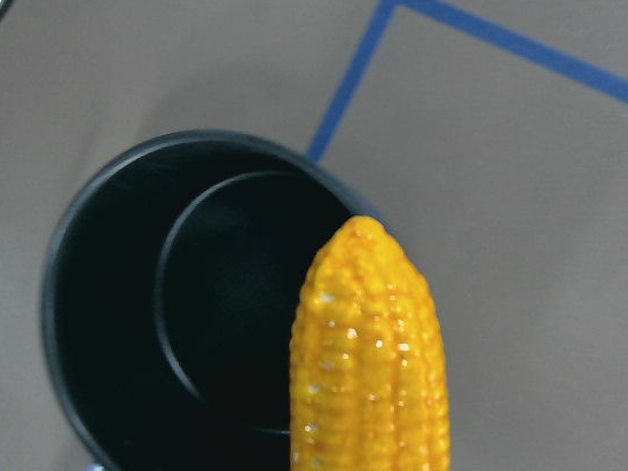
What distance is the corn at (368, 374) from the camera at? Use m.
0.127 meters or so.
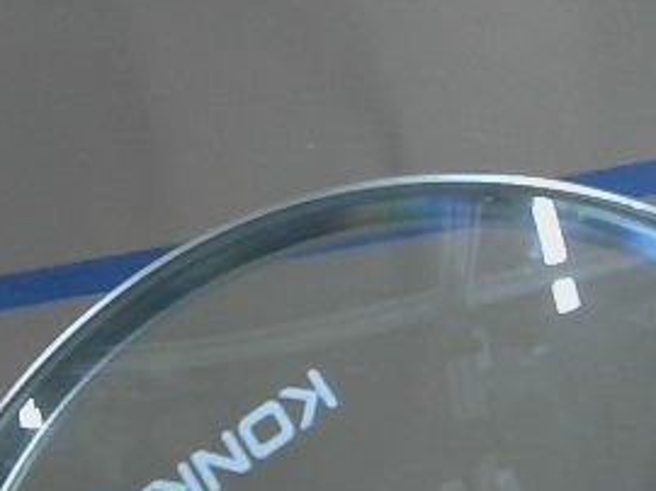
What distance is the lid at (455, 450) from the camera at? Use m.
0.247 meters or so.
